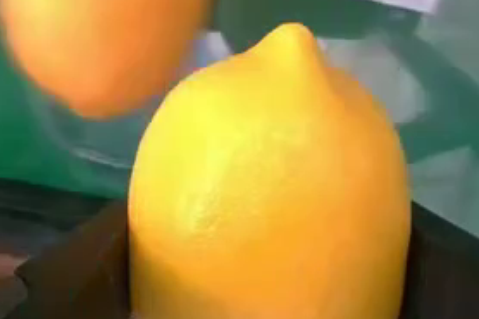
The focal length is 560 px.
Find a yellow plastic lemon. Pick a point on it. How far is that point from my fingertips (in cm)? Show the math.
Where the fingertips would meet: at (262, 232), depth ~ 11.0 cm
Yellow plastic lemon: at (269, 192), depth ~ 7.9 cm
Ahead = object depth - fingertip depth = 7.9 - 11.0 = -3.1 cm
Right of the fingertips ~ -0.2 cm
Down from the fingertips ~ -1.1 cm
Total distance = sqrt(ahead**2 + right**2 + down**2) = sqrt((-3.1)**2 + (-0.2)**2 + (-1.1)**2) = 3.3 cm
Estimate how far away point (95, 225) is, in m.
0.093
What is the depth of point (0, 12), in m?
0.196
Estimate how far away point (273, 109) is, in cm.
8.2
